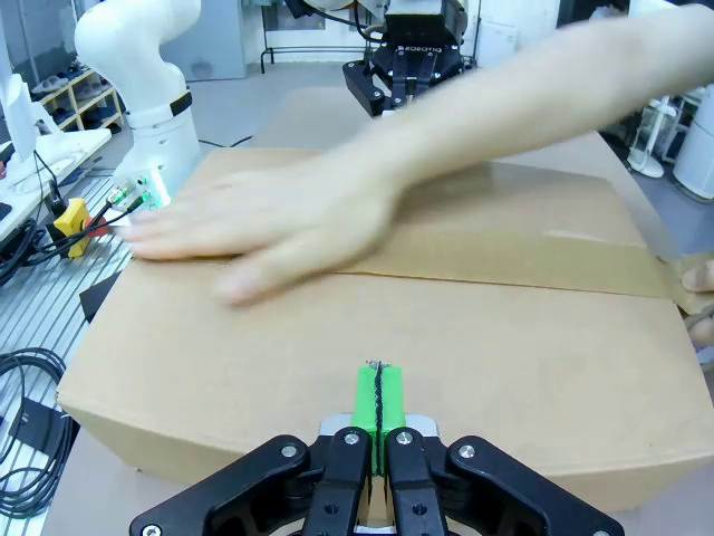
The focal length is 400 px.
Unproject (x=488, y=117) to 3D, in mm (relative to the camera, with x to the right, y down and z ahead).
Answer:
(75, -92, 214)

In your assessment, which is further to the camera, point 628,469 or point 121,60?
point 121,60

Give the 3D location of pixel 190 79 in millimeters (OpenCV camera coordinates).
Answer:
(-1634, -1924, 3386)

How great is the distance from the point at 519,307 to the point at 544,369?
3.6 centimetres

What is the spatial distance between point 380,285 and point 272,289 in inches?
2.13

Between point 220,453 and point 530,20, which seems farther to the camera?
point 530,20

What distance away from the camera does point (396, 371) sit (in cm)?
12.8

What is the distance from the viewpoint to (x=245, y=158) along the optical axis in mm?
316

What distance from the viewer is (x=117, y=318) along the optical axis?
0.191 metres

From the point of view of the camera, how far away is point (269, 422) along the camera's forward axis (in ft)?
0.502

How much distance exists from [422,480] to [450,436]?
0.211 feet

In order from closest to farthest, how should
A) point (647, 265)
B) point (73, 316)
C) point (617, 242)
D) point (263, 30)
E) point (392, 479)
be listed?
point (392, 479)
point (647, 265)
point (617, 242)
point (73, 316)
point (263, 30)

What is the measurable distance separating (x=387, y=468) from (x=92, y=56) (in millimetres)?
577

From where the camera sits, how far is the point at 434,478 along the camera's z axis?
9.6 cm

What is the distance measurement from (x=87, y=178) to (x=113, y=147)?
2.190 meters

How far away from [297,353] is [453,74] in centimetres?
26.7

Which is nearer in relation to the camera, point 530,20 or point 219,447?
point 219,447

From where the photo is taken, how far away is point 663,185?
7.556 ft

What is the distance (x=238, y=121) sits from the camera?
103.09 inches

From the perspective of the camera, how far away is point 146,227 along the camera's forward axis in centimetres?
23.1

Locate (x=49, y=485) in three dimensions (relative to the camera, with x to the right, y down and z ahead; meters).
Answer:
(-0.351, 0.237, 0.318)

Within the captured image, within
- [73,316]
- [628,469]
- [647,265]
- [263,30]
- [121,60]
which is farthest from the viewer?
[263,30]

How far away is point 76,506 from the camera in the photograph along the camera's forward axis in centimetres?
20.2
